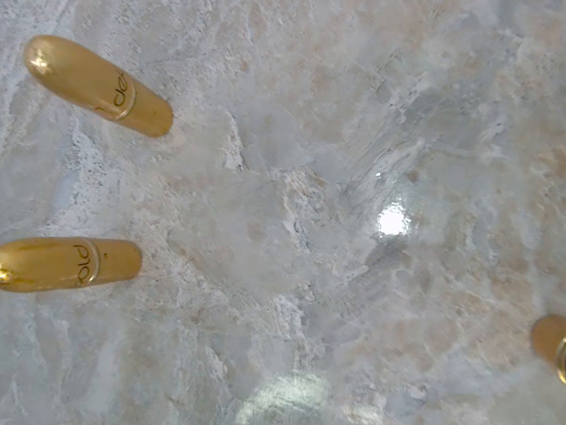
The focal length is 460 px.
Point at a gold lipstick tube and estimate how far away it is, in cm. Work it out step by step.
Position in the image: (68, 68)
Edge pixels: (85, 109), (111, 63)
Size in pixels = √((111 - 85)² + (109 - 63)²) = 53 px
Real size ≈ 1.8 cm
Depth = focal length × real size / size in pixels = 460 × 1.8 / 53 = 15.6 cm
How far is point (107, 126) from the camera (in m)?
0.220
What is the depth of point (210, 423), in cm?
20.8
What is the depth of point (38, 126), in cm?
22.7
